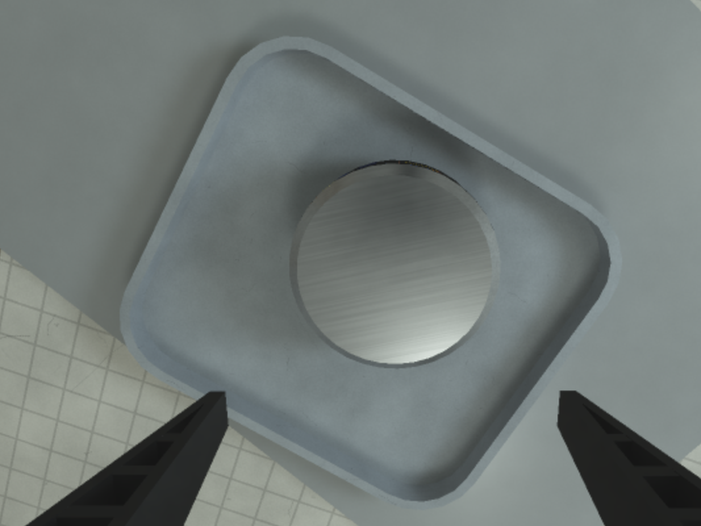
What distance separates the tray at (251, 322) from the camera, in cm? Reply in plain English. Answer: Measured from the camera, the tray at (251, 322) is 26.1 centimetres away.
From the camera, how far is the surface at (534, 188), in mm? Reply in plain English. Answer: The camera is separated from the surface at (534, 188) by 232 millimetres.
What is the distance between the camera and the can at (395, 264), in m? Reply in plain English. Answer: Along the camera's viewing axis, the can at (395, 264) is 0.211 metres out.
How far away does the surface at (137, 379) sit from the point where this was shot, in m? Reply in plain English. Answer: From the viewpoint of this photo, the surface at (137, 379) is 0.280 metres away.
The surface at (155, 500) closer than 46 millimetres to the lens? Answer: No.
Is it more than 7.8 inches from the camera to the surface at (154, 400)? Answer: Yes.
